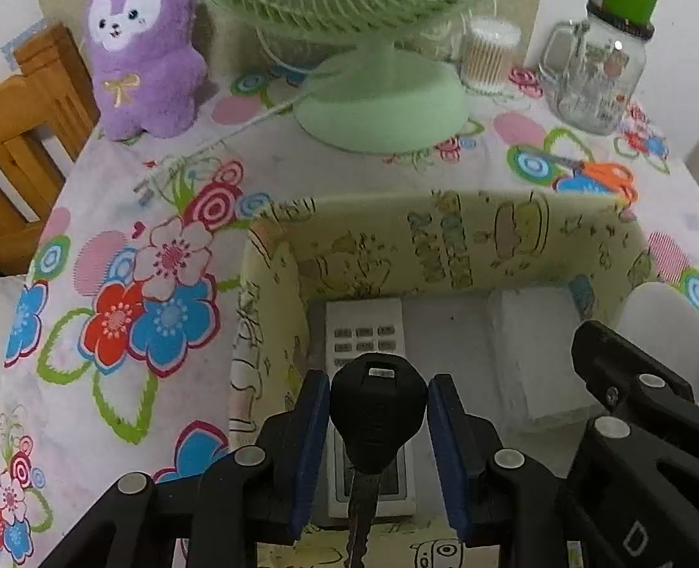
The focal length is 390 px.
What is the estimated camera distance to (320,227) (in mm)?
182

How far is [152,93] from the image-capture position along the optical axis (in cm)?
31.4

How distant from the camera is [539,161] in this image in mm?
320

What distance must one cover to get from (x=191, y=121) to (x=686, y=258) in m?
0.507

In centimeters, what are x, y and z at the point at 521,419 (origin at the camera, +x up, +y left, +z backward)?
(-7.1, -8.9, -18.3)

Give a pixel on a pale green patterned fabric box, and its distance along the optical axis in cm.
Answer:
(434, 243), 19.3 cm

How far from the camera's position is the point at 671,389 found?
6.7 cm

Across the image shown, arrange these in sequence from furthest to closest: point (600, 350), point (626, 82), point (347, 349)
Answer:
1. point (626, 82)
2. point (347, 349)
3. point (600, 350)

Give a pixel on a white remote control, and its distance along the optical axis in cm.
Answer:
[364, 339], 21.4 cm

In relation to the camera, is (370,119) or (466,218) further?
(370,119)

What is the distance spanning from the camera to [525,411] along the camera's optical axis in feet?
0.587

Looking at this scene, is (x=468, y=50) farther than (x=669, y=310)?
Yes

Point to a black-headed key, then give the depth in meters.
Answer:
(377, 419), 0.117 meters

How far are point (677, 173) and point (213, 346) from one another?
0.491 m

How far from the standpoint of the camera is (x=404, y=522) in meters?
0.175

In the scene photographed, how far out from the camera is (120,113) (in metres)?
0.325

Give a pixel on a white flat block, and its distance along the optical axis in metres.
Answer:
(543, 346), 0.195 metres

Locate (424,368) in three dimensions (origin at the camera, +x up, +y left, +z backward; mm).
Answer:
(-49, -43, -223)

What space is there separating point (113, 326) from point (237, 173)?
6.47 inches

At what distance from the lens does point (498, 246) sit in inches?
7.72

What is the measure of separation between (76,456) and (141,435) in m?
0.062
